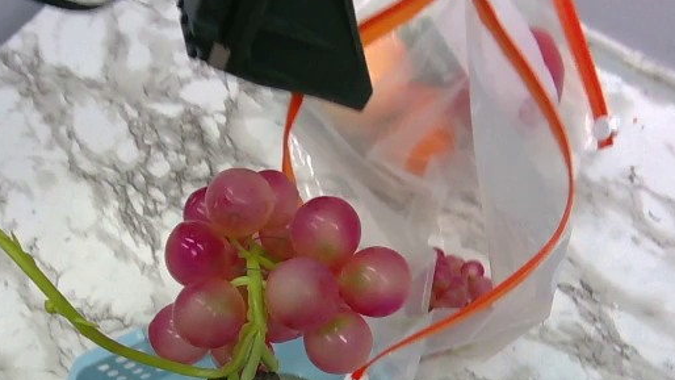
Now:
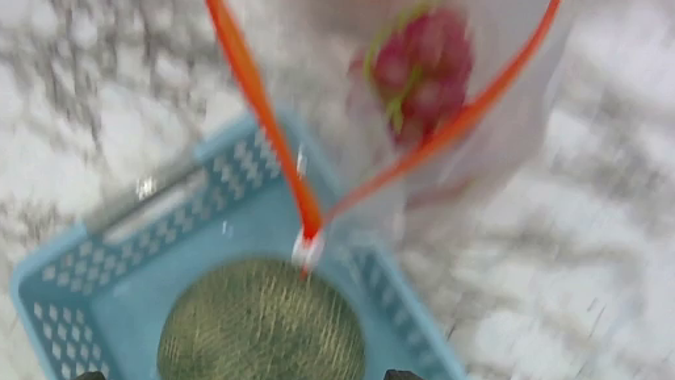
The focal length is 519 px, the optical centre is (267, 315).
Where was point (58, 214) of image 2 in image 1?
[111, 313]
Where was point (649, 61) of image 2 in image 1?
[619, 255]
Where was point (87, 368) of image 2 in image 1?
out of view
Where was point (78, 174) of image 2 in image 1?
[134, 281]
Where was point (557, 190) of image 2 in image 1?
[542, 350]
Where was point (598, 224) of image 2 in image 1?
out of view
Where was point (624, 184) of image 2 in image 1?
[598, 353]
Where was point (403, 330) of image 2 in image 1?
out of view
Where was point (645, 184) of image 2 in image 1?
[616, 355]
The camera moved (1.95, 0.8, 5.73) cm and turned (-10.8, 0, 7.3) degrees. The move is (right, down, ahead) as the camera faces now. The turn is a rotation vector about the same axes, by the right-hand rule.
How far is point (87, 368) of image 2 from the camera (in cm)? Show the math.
Match in image 1: out of view, so can't triangulate
Depth by eye ≈ 35.3 cm
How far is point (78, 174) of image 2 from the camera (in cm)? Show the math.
Match in image 1: (134, 281)
Lens distortion: small
Corrected for the turn = (134, 281) rotated by (10.8, 0, -7.3) degrees = (121, 199)
Shift in x = 121 - 78 = 43 px
Pixels from centre = 121 - 267 = -146 px
Depth = (focal length * move right - pixels from centre * move ahead) / shift = (519 * 1.95 - (-146) * 5.73) / 43 = (1012.05 - (-836.58)) / 43 = 1848.63 / 43 = 43.0 cm
